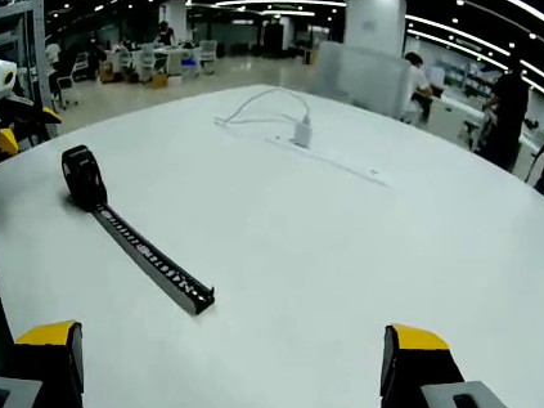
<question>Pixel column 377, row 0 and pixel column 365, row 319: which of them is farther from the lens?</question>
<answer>pixel column 377, row 0</answer>
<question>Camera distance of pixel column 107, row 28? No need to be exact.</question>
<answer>approximately 384 cm</answer>
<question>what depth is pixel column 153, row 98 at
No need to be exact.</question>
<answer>approximately 316 cm</answer>
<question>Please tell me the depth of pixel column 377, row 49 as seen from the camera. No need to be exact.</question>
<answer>approximately 425 cm</answer>
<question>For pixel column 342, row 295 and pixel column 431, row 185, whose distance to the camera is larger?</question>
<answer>pixel column 431, row 185</answer>
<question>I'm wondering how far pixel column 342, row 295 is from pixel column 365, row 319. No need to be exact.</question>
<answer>approximately 4 cm</answer>
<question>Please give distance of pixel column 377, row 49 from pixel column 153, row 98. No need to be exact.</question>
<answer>approximately 403 cm</answer>
